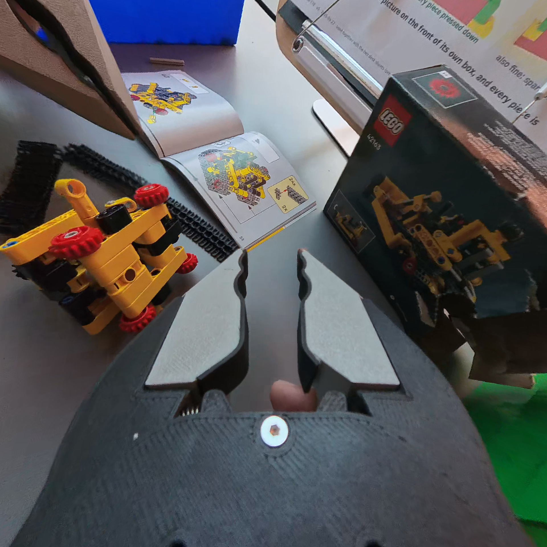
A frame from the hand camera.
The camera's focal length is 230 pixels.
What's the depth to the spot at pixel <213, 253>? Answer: Roughly 18.1 centimeters from the viewpoint.
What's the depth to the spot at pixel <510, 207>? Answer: Roughly 10.5 centimeters from the viewpoint.
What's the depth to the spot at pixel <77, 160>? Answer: Roughly 18.4 centimeters from the viewpoint.
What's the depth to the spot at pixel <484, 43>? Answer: Roughly 16.7 centimeters from the viewpoint.
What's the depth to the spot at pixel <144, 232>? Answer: Roughly 12.1 centimeters from the viewpoint.
